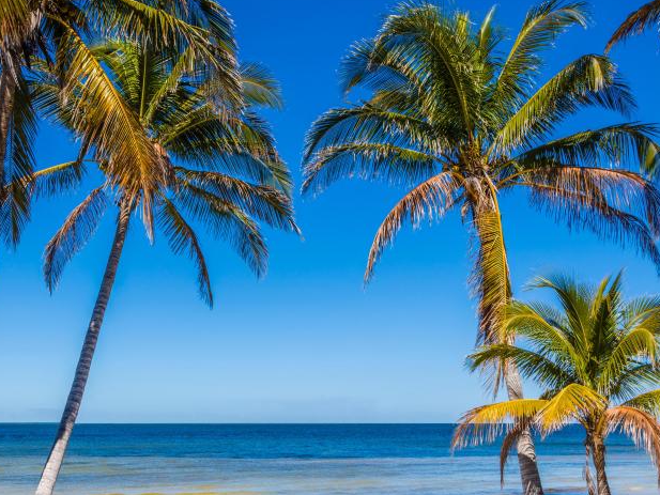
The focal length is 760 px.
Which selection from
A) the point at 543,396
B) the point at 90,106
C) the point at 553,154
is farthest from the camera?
the point at 553,154

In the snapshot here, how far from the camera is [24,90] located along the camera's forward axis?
33.6 feet

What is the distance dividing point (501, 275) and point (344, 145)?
351 cm

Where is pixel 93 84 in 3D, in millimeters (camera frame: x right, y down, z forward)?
(-2891, -1992, 9060)

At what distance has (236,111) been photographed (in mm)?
10563

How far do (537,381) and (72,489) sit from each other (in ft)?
61.0

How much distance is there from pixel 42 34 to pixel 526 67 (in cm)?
781

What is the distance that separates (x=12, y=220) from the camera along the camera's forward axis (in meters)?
11.7

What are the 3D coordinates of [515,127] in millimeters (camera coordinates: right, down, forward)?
(2965, -1940, 12587)

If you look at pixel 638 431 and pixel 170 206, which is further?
pixel 170 206

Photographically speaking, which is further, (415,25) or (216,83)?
(415,25)

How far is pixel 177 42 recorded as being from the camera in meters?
10.2

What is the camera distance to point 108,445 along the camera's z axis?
66.1m

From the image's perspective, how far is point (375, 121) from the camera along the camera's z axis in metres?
13.3

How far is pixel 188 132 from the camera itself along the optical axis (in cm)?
1215

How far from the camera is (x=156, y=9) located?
32.7ft

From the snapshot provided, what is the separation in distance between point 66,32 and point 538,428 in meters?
8.13

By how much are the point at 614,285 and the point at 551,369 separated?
1.44m

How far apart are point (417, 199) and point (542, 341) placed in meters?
3.23

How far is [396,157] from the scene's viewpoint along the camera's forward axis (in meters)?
13.6

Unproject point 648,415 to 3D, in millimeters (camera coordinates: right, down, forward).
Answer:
(3979, 2106, 9981)

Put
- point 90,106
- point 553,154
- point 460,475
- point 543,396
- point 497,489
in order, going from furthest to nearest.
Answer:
point 460,475
point 497,489
point 553,154
point 543,396
point 90,106

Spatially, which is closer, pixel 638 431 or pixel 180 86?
pixel 638 431
